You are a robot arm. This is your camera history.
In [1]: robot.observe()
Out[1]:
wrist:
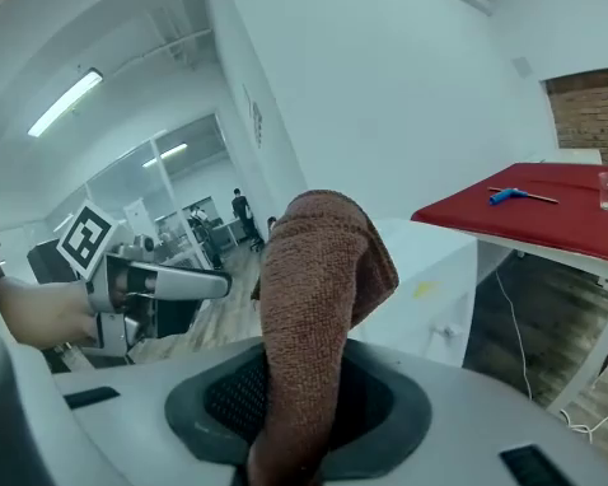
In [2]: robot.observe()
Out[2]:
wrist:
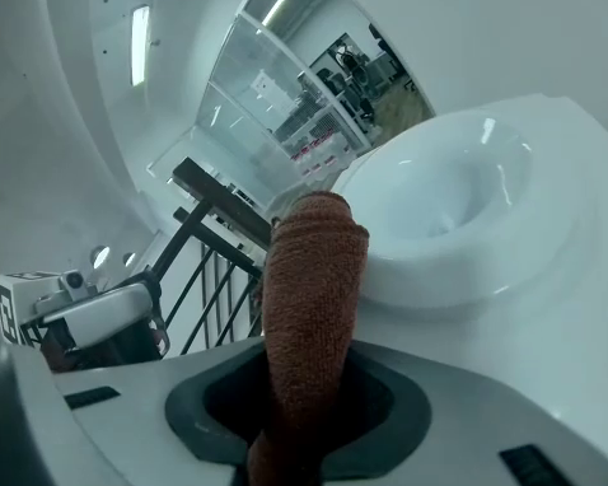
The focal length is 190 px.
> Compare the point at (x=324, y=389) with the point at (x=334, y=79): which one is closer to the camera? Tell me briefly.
Looks like the point at (x=324, y=389).
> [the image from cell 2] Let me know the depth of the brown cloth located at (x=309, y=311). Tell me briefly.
Depth: 0.071 m.
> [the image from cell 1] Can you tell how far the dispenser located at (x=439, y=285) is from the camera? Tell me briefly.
About 0.269 m from the camera.
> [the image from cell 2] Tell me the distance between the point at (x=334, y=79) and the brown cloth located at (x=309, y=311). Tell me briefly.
Looks like 3.521 m.
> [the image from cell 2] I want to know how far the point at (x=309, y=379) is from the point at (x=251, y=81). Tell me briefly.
3.243 m or so.
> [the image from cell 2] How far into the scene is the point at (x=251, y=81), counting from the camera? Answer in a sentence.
I'd say 2.190 m.
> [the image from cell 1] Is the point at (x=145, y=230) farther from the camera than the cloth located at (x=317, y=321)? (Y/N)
Y
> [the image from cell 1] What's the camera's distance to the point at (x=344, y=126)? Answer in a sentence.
It's 0.599 m away.
